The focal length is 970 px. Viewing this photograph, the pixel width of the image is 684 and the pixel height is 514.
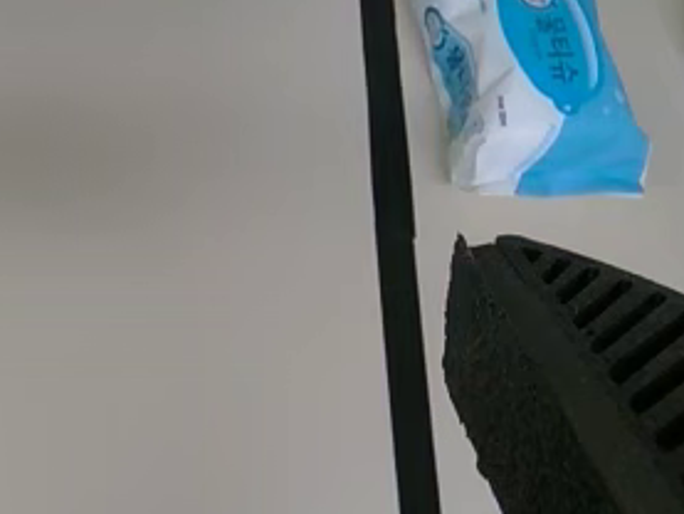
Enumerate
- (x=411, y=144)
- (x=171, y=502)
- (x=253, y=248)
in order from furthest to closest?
1. (x=411, y=144)
2. (x=253, y=248)
3. (x=171, y=502)

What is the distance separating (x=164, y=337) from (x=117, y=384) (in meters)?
0.030

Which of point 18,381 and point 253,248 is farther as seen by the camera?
point 253,248

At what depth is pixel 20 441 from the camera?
414mm

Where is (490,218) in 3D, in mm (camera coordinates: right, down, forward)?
(71, -19, 492)

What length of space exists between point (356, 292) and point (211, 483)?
0.112 metres

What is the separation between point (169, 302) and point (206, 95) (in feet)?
0.373

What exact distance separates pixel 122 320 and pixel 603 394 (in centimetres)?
37.3

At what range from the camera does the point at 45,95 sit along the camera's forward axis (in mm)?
477

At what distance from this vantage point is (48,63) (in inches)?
19.05

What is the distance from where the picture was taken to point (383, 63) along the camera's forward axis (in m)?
0.516

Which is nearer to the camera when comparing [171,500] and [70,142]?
[171,500]

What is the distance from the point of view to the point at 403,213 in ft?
1.591

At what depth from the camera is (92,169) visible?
0.466 meters

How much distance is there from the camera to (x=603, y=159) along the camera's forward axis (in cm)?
47.3

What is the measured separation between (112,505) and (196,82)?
21.4cm

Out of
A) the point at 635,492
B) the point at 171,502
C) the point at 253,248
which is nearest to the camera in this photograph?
the point at 635,492

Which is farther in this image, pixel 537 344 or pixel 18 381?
pixel 18 381

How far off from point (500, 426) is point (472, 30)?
1.289 ft

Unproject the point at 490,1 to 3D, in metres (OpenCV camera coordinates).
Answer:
(0.070, -0.122, 0.473)

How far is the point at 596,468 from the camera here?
8.2 centimetres

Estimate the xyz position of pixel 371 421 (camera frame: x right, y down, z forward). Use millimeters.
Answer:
(12, 73, 444)

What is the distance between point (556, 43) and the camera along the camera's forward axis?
468 millimetres
